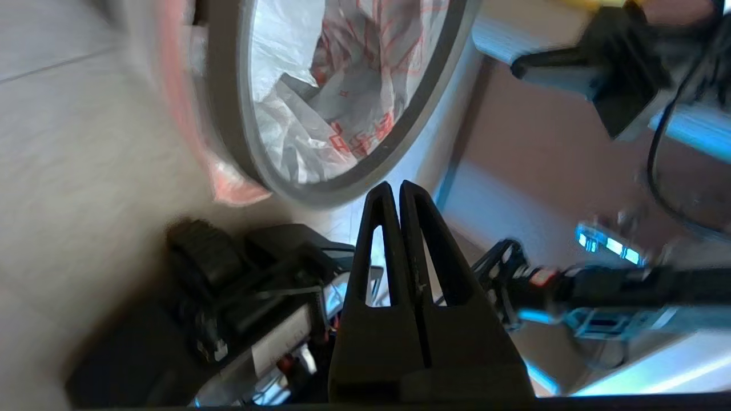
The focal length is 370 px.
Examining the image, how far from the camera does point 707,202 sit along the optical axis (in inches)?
35.82

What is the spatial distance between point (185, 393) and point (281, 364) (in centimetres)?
12.6

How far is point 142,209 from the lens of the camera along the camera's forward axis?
517 millimetres

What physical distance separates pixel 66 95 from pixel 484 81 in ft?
3.643

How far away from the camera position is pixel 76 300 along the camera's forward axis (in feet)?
1.728

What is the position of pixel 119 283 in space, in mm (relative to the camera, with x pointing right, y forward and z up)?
(-379, 564, -115)

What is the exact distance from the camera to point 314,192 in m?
0.290

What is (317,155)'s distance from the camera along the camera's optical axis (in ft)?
1.002

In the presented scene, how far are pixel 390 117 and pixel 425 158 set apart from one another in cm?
88.5

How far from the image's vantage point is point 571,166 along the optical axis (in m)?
1.112

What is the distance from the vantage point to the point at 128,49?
0.392 metres

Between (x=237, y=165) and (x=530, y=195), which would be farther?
(x=530, y=195)

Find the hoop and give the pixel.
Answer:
(342,188)

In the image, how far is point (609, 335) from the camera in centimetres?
49.4

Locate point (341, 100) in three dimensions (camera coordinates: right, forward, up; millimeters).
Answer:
(-23, 351, 103)

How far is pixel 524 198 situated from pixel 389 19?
108.1 centimetres

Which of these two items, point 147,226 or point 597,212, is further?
point 597,212

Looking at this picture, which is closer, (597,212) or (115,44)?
(115,44)
